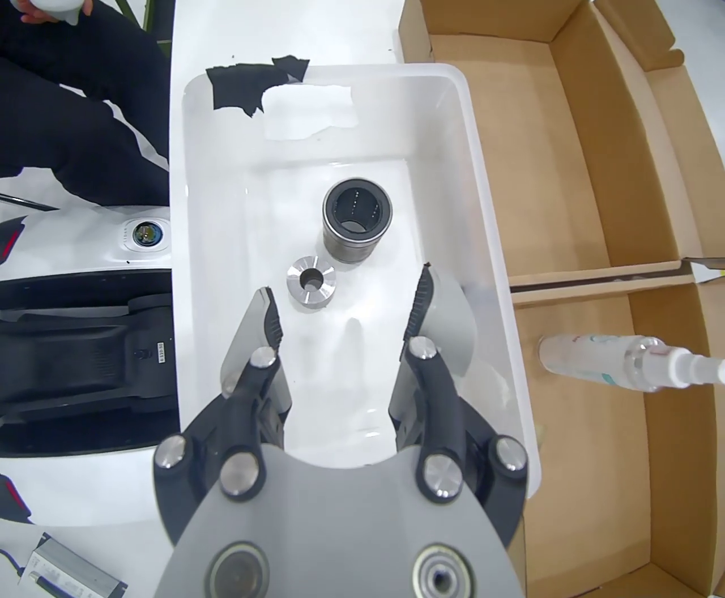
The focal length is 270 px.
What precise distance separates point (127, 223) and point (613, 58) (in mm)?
717

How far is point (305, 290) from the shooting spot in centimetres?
20.5

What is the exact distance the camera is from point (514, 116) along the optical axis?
0.971 ft

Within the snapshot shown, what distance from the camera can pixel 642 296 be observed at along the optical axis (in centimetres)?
26.4

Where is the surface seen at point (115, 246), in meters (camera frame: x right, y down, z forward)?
(-0.417, -0.067, 0.459)

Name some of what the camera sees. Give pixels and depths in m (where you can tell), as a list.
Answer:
- dark cylindrical metal bushing (357, 227)
- silver metal ring (311, 281)
- white plastic spray bottle (601, 363): 0.195 m
- clear rectangular plastic bin (487, 227)

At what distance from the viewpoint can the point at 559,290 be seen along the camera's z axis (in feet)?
0.670

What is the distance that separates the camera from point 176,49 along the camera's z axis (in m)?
0.278

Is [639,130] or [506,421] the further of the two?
[639,130]

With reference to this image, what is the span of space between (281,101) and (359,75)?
0.059m

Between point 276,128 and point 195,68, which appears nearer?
point 276,128

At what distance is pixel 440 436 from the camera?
0.211ft

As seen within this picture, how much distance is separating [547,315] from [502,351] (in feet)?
0.455

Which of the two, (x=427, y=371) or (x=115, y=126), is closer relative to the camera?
(x=427, y=371)

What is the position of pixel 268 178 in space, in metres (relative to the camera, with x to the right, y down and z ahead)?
(-0.085, -0.105, 0.266)

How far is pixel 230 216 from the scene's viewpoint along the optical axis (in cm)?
25.4

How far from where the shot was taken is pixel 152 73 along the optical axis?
44.3cm

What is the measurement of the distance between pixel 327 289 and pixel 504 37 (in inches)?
14.99
